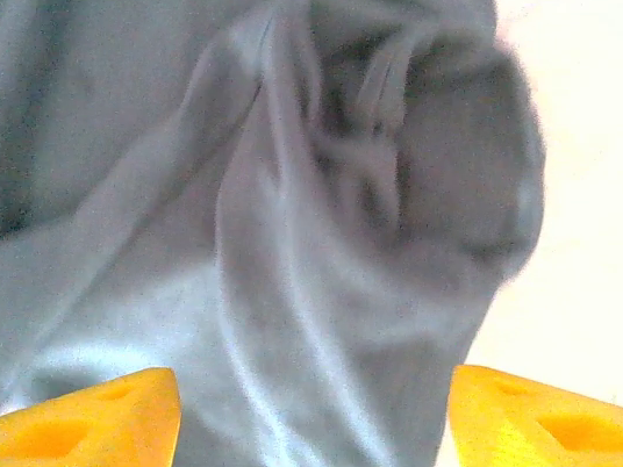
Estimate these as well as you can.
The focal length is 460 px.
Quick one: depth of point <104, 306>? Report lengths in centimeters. That's 16.9 centimeters.
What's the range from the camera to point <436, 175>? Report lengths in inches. It's 6.9 inches away.
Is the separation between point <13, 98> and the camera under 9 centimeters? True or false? false
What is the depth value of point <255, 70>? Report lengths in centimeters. 16.6 centimeters from the camera.
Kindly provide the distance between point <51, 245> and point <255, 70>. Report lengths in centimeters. About 10.1 centimeters apart.
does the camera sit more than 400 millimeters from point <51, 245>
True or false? false
